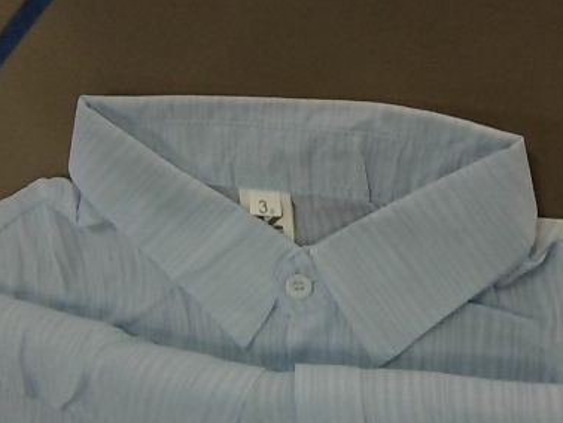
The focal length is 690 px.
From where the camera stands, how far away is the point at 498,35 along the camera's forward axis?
0.26 m

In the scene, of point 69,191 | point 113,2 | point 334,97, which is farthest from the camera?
point 69,191

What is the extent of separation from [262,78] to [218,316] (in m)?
0.12

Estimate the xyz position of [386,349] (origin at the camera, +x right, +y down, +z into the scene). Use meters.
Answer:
(0.047, 0.062, 0.309)

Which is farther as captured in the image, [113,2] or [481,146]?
[113,2]

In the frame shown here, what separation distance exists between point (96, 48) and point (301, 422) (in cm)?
19.9

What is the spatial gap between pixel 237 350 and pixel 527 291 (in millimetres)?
141

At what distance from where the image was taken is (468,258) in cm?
28.6

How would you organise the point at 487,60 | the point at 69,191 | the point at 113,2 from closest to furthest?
1. the point at 487,60
2. the point at 113,2
3. the point at 69,191

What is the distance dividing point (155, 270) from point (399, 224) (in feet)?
0.41

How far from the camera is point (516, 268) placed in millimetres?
285

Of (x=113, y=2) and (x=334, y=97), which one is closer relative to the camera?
(x=334, y=97)

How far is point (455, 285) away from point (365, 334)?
0.153 feet

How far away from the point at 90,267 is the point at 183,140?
8.8 cm

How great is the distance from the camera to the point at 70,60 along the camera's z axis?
328 millimetres

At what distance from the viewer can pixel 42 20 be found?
12.89 inches

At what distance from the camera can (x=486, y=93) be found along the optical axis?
27.0 cm

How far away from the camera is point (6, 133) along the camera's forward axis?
352mm

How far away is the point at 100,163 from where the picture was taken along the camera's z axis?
0.34 m

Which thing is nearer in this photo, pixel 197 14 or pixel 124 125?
pixel 197 14

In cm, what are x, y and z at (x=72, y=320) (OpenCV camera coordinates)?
(-10.5, 5.5, 36.3)

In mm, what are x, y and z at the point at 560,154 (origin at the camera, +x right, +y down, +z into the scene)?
(112, -23, 267)

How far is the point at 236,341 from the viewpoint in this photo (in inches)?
13.39
